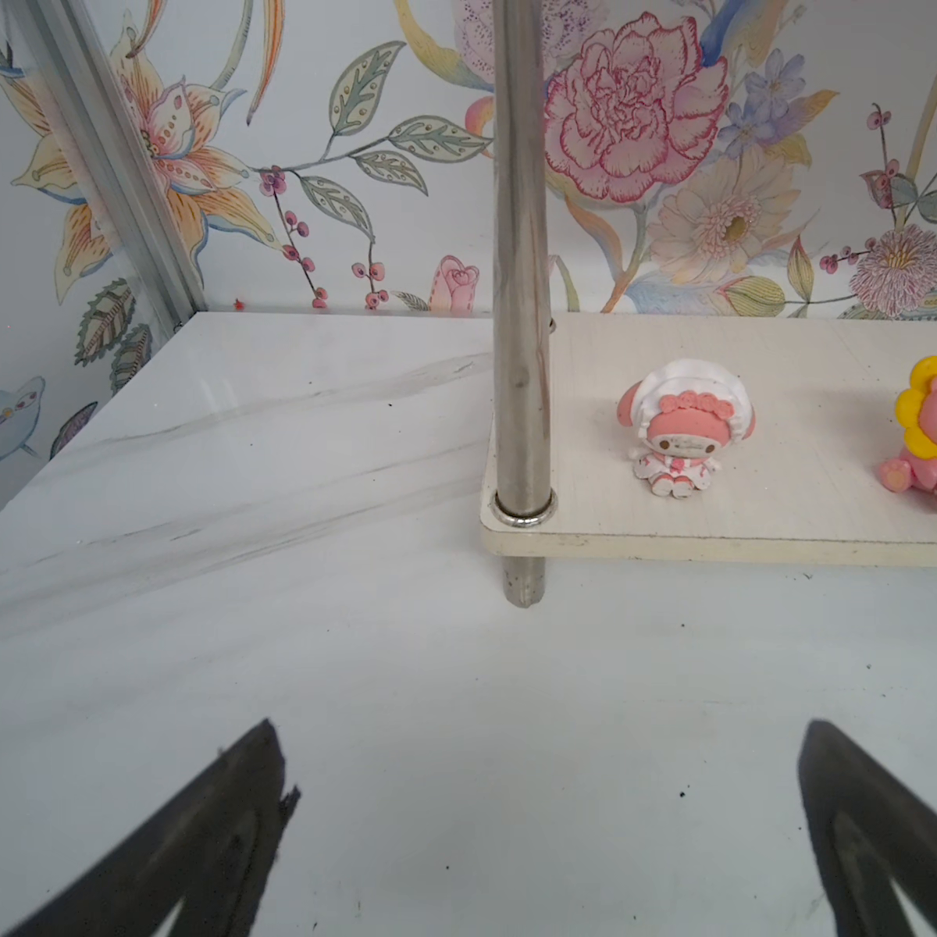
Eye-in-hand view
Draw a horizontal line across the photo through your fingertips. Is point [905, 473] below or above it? above
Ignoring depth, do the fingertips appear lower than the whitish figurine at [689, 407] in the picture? yes
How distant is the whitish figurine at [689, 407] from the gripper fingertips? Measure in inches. 6.1 inches
